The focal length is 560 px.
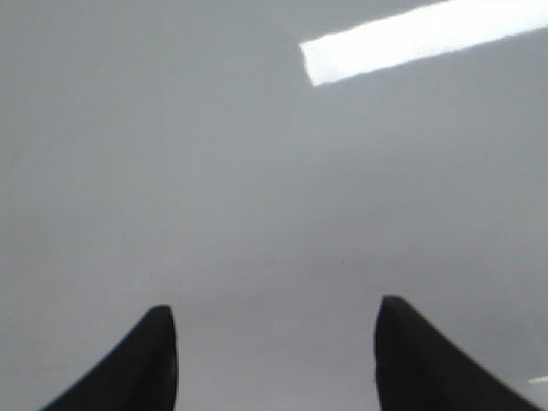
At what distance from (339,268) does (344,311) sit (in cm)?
2.0

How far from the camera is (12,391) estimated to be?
31.9 centimetres

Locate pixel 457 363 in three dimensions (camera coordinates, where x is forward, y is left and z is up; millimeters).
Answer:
(89, -28, -24)

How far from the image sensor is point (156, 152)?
30.3 cm

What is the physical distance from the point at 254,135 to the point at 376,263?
0.087m

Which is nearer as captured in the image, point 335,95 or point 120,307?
point 335,95

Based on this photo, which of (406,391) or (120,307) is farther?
(120,307)

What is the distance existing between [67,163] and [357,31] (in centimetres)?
17.6

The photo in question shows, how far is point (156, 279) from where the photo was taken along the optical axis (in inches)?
11.66

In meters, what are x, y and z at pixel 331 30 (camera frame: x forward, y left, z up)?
(0.269, -0.028, 0.084)

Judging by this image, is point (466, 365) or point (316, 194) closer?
point (466, 365)

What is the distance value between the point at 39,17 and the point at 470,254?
27.6 cm

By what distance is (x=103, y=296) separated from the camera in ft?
1.004

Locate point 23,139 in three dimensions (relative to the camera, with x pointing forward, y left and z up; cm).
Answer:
(33.4, 14.7, 3.9)

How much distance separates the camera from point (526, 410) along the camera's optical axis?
0.076m

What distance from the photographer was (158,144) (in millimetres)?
303

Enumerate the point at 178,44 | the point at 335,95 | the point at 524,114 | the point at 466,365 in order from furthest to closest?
the point at 178,44 > the point at 335,95 > the point at 524,114 > the point at 466,365

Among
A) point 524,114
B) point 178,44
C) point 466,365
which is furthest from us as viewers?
point 178,44

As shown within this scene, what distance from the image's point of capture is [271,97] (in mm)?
279

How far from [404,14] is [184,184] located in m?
0.137

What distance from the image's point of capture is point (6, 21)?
1.133 feet

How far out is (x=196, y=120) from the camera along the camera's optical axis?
294 millimetres

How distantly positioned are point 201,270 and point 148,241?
0.114 ft
